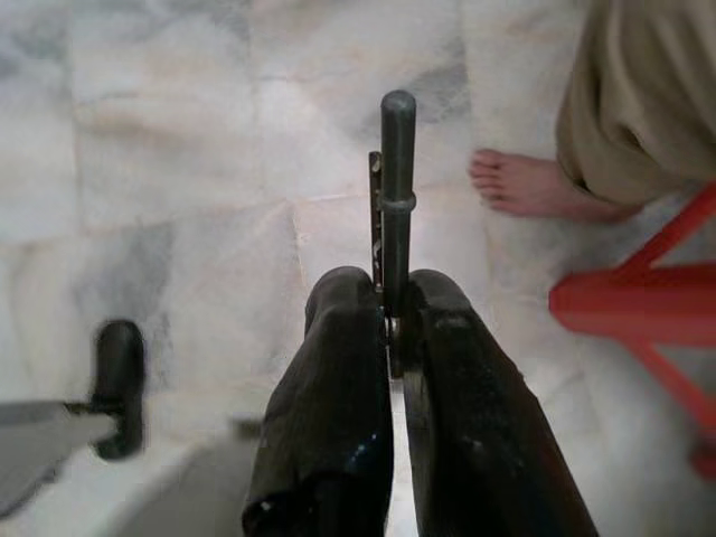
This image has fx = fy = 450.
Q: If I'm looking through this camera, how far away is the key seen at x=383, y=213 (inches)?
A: 3.2 inches.
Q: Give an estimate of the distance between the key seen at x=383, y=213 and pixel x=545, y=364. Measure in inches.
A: 25.7 inches.
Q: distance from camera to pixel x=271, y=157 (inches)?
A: 25.3 inches.
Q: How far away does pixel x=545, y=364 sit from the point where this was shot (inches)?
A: 25.9 inches.
